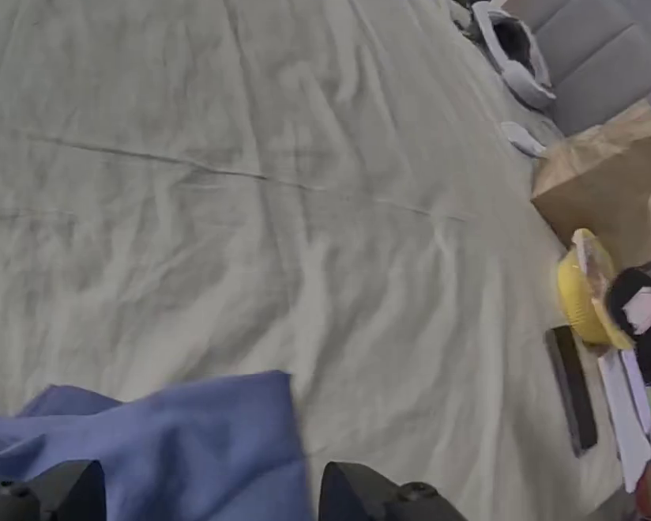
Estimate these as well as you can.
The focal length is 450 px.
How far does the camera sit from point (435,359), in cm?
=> Approximately 37.9cm.
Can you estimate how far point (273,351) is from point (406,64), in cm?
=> About 53.0cm apart.
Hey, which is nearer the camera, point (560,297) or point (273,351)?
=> Should be point (273,351).
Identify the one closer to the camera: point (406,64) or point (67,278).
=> Point (67,278) is in front.
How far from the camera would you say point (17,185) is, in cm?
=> About 22.5cm from the camera.
